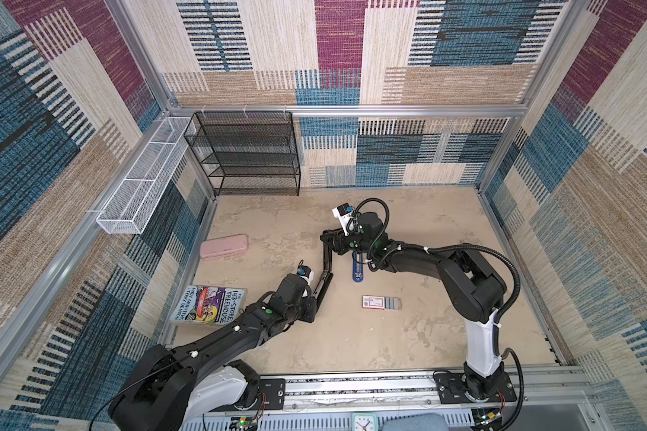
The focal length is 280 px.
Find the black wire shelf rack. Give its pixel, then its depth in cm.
(244, 153), 113.3 cm
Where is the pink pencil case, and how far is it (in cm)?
(236, 244), 103.0 cm
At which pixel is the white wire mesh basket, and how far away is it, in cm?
(135, 201), 73.2 cm
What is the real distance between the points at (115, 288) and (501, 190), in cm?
135.5
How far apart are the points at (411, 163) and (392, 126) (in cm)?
20.4
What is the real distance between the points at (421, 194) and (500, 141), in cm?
35.7
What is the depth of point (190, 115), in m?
0.925
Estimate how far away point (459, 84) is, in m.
0.941
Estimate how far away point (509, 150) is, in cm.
110.3
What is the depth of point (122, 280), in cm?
74.6
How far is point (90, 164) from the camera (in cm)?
65.5
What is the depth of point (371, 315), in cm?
89.1
